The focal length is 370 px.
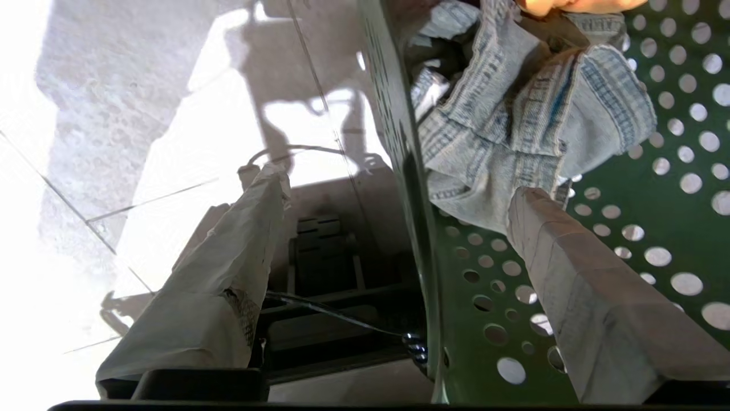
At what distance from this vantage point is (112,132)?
1.438 feet

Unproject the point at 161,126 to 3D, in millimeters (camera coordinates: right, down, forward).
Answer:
(-245, -100, 445)

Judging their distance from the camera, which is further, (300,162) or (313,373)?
(300,162)

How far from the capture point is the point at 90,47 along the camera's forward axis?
0.39 meters

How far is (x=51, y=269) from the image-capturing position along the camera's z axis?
510mm

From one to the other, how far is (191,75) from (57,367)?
0.53 metres

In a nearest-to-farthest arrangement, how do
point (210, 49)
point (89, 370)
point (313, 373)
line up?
point (313, 373), point (210, 49), point (89, 370)

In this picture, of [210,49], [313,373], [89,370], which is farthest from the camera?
[89,370]

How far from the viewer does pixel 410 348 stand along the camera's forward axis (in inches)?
11.32

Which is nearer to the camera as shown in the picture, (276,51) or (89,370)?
(276,51)

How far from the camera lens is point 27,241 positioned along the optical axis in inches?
19.00

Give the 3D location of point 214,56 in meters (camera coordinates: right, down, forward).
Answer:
(-0.171, -0.174, 0.421)

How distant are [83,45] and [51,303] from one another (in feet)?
1.24

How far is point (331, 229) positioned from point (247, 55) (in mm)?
224

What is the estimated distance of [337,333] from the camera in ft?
1.04

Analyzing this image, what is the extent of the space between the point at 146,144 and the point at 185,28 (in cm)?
14.7

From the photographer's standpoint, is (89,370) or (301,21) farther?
(89,370)

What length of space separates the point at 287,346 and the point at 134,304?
0.38 m

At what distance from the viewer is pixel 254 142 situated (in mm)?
478

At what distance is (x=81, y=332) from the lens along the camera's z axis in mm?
571

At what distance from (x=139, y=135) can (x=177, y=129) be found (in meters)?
0.04

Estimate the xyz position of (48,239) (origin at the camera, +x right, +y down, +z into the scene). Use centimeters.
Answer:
(-41.8, 4.0, 48.7)

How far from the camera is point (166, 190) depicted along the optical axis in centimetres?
48.6
